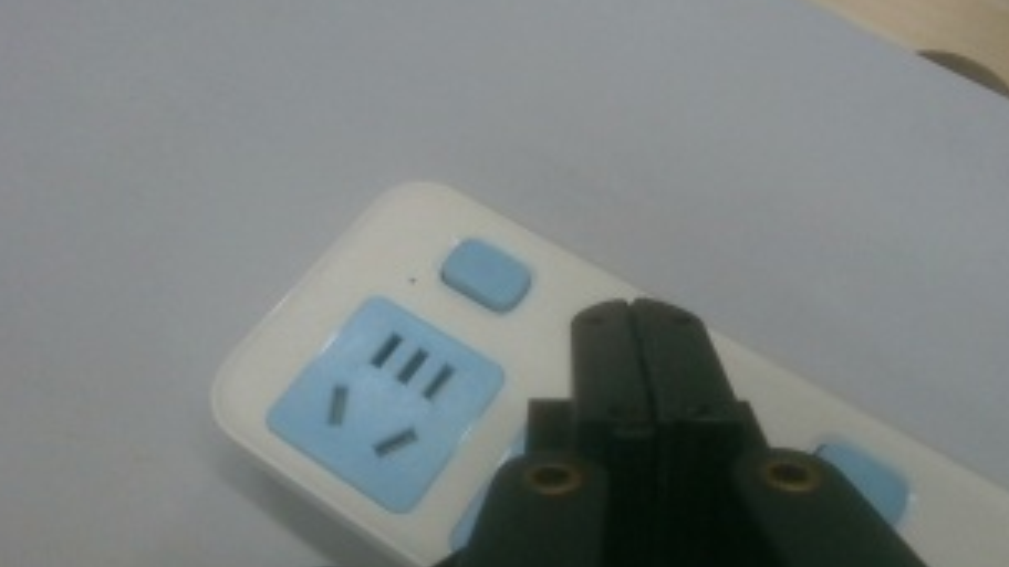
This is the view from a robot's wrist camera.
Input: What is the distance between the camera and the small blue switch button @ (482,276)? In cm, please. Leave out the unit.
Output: 15.1
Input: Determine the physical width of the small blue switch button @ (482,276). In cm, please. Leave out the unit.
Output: 1.2
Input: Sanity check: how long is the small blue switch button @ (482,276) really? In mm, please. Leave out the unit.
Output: 19
